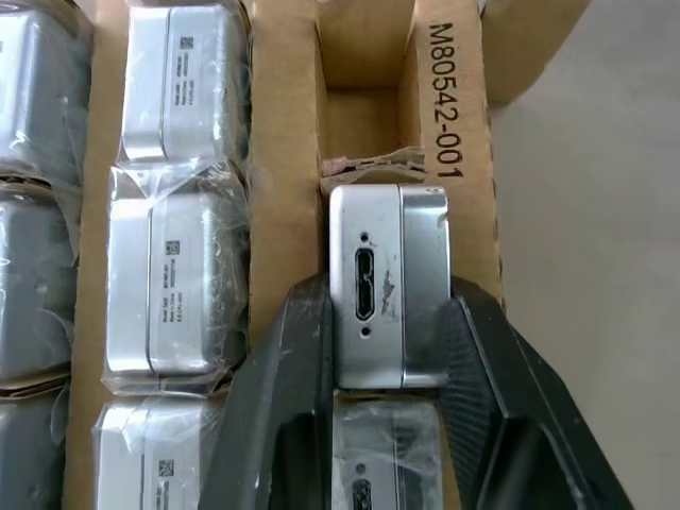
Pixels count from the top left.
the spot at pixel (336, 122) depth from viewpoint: 14.1 cm.
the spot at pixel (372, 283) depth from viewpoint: 8.7 cm.
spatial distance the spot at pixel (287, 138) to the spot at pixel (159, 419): 7.2 cm.
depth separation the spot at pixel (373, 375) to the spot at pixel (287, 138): 2.4 cm.
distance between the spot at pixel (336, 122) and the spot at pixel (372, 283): 7.4 cm.
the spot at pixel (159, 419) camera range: 8.6 cm.
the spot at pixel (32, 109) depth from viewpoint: 9.8 cm.
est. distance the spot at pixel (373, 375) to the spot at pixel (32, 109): 10.0 cm.
